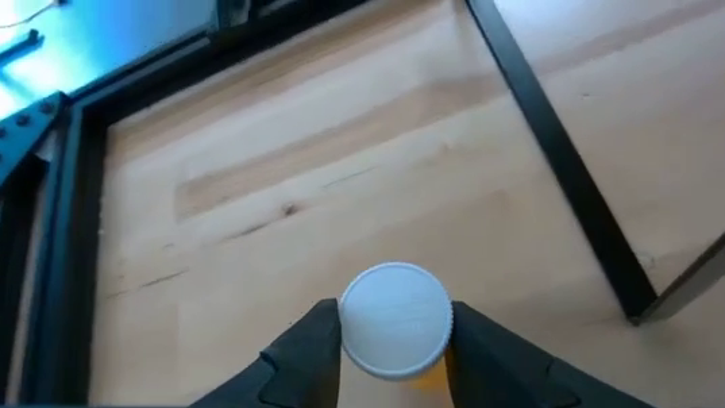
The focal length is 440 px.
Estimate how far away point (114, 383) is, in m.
0.208
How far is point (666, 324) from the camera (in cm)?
14.1
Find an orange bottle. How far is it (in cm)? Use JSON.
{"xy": [396, 322], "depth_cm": 9.8}
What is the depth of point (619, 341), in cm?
14.4
